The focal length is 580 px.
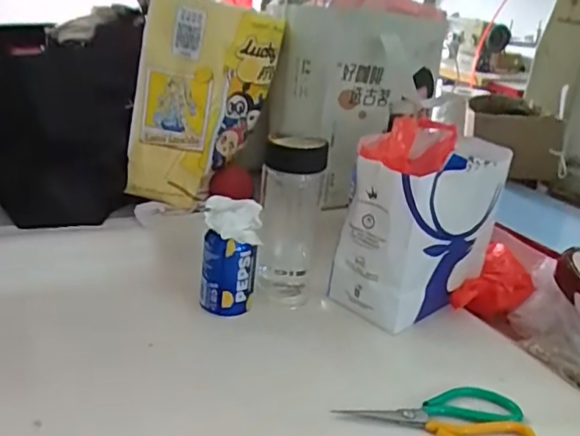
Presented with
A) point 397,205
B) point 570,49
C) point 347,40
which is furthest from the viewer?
point 570,49

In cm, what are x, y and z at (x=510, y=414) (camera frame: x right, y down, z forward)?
(22.4, 19.9, 59.1)

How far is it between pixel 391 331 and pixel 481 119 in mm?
670

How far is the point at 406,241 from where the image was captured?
68.7 centimetres

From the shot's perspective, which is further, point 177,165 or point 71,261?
point 177,165

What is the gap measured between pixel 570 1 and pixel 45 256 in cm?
116.1

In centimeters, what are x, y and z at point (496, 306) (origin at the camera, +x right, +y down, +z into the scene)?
(29.5, 12.7, 83.2)

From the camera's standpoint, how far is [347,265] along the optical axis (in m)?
0.747

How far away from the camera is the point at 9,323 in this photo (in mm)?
692

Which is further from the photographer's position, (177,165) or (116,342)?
(177,165)

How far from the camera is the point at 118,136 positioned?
844 millimetres

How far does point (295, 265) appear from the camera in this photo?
2.659 feet

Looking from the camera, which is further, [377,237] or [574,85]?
[574,85]

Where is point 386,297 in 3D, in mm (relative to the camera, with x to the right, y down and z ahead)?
(120, 98, 724)

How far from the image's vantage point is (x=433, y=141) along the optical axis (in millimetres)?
826

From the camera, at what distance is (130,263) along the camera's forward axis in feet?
2.521

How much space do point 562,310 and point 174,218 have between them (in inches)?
21.63

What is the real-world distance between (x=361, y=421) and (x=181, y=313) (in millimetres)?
262

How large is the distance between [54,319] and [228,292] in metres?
0.210

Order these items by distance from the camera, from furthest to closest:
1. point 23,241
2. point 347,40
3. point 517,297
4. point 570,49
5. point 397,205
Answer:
point 570,49
point 347,40
point 517,297
point 23,241
point 397,205

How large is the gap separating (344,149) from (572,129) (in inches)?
24.74

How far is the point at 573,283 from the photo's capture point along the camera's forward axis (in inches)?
30.68

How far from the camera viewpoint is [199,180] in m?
0.886
